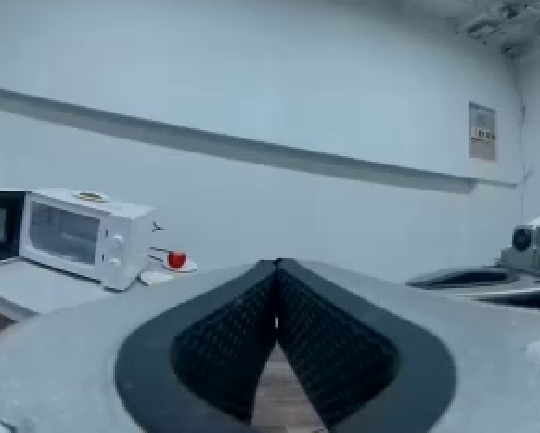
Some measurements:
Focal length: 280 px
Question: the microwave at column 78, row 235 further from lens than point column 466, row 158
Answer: no

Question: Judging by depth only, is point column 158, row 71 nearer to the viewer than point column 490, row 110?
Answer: yes

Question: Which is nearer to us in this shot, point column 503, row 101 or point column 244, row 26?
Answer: point column 244, row 26

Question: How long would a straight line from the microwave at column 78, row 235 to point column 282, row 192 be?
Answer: 1.39 m

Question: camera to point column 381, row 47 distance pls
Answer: 2.00 m

